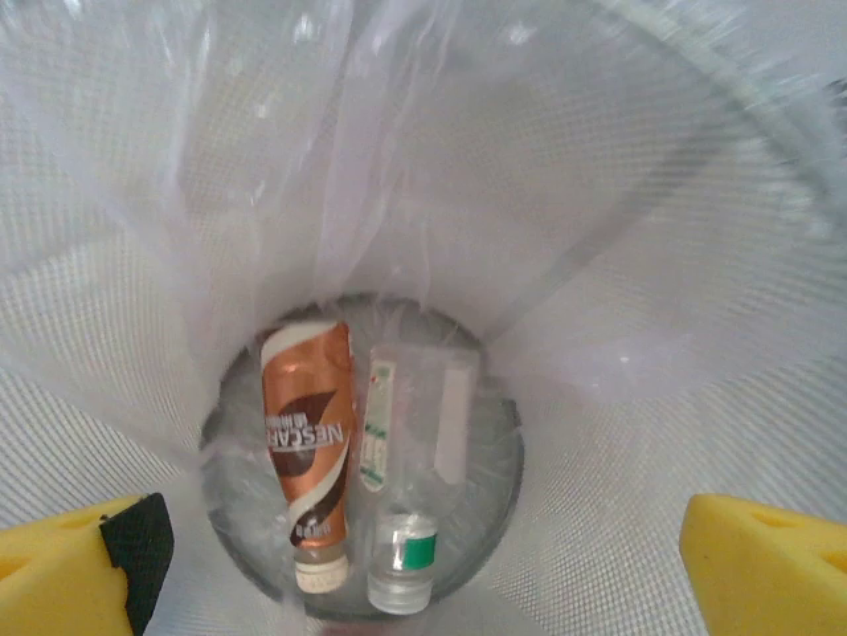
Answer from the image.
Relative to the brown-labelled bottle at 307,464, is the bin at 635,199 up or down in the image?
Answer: Up.
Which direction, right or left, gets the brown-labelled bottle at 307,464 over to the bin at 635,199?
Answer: Right.
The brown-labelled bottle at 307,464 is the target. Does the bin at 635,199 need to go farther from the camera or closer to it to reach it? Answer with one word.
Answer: Farther.
